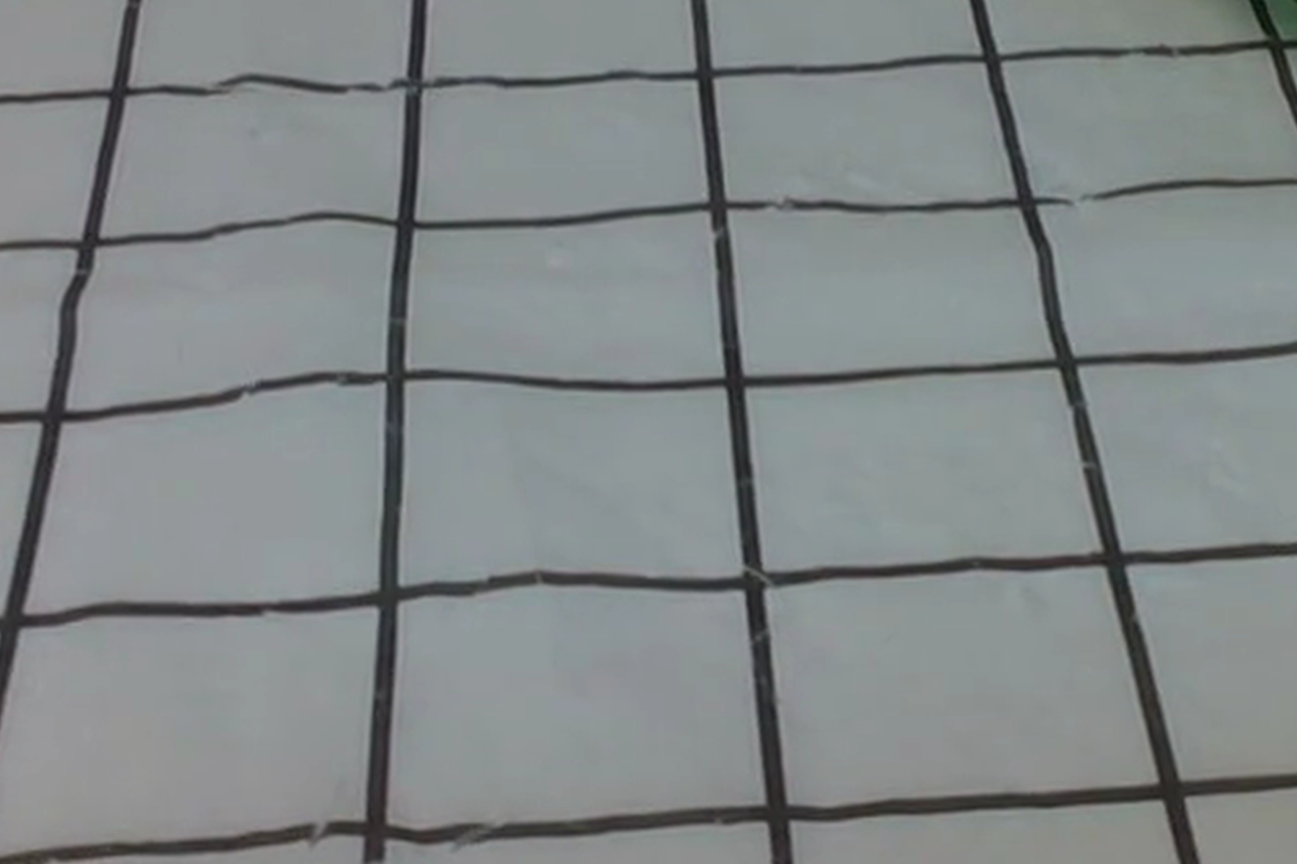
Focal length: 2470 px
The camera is 8.9 inches above the table.
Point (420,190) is 0.0 inches above the table.
